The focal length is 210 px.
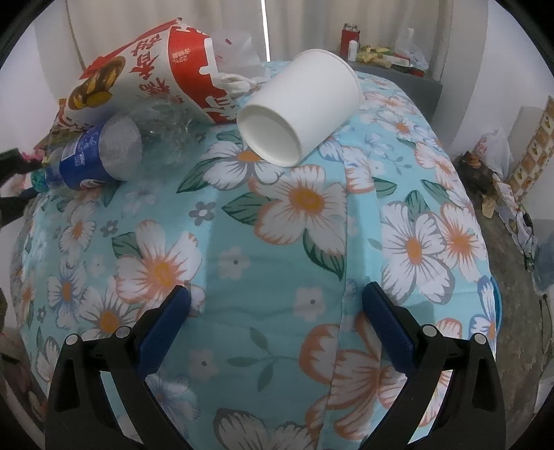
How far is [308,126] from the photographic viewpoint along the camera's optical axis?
0.122 metres

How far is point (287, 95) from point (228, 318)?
13.3 cm

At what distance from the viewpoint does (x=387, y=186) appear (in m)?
0.143

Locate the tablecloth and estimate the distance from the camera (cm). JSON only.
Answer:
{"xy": [277, 249], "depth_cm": 11.4}

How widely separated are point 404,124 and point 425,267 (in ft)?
0.615

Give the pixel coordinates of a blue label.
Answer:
(86, 159)

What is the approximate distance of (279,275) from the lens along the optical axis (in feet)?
0.350

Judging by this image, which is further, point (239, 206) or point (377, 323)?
point (239, 206)

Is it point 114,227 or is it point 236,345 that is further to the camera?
point 114,227

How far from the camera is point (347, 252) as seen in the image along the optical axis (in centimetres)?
11.3

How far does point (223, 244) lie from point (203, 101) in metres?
0.115

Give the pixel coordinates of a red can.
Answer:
(350, 35)

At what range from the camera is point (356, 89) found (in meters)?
0.134

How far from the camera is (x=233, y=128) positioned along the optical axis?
0.182m

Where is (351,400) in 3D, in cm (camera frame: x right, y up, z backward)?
(3.7, -8.2, -7.2)

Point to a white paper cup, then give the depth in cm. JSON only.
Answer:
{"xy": [301, 104], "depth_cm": 11.7}

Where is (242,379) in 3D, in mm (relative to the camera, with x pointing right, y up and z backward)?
(-15, -70, -80)

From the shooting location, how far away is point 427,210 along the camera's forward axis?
0.430ft

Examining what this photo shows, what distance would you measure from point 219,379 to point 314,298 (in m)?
0.062

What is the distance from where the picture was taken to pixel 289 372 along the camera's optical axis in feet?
0.268

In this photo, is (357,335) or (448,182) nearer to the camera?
(357,335)
